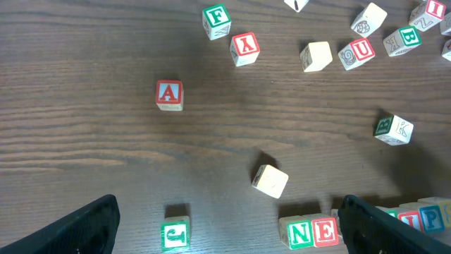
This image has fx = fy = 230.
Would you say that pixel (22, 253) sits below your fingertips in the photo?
Yes.
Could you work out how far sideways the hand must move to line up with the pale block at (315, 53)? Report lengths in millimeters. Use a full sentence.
Taken left-right from the claw, the pale block at (315, 53) is located 120 mm right.
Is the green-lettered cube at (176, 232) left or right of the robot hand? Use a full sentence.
With respect to the fingers, the green-lettered cube at (176, 232) is located on the left.
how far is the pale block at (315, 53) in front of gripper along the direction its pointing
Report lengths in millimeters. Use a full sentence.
The remaining forward travel before the fingers are even with the pale block at (315, 53) is 250 mm.
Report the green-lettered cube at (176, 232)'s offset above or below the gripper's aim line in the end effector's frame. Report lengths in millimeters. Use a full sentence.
Measured in the wrist cam image, the green-lettered cube at (176, 232)'s vertical distance from the end effector's aim line is 139 mm down.
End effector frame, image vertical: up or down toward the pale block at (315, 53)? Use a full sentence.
In the wrist camera image, pointing straight at the pale block at (315, 53) requires the gripper to move up.
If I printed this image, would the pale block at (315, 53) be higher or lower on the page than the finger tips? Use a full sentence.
In the image, the pale block at (315, 53) appears higher than the finger tips.
